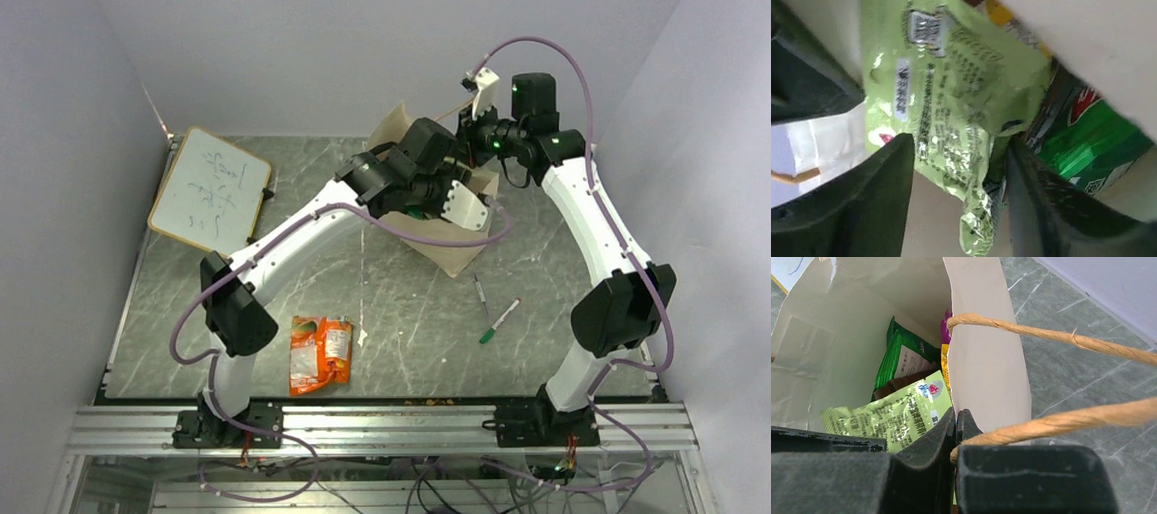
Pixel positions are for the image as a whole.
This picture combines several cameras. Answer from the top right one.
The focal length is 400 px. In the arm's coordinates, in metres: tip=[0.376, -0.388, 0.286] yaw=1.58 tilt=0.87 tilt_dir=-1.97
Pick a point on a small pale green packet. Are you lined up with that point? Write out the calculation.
Small pale green packet: pixel (946, 93)
Where the gripper would land if it went straight down: (978, 145)
Gap right in the image ≈ -0.010 m
Gap up in the image ≈ 0.021 m
Image right, in the arm's axes = (cos(yaw), sin(yaw)) = (cos(1.58), sin(1.58)) = (-0.009, 1.000)
Image up, in the arm's axes = (-sin(yaw), cos(yaw)) = (-1.000, -0.009)
Move = gap right × image right + gap up × image up = -0.010 × (-0.009, 1.000) + 0.021 × (-1.000, -0.009) = (-0.021, -0.010) m
Goal = tip + move = (0.376, -0.388) + (-0.021, -0.010) = (0.355, -0.398) m
Length of the move = √((-0.021)² + (-0.010)²) = 0.023 m
Lined up (within 0.02 m)? 0.023 ≥ 0.02, so no
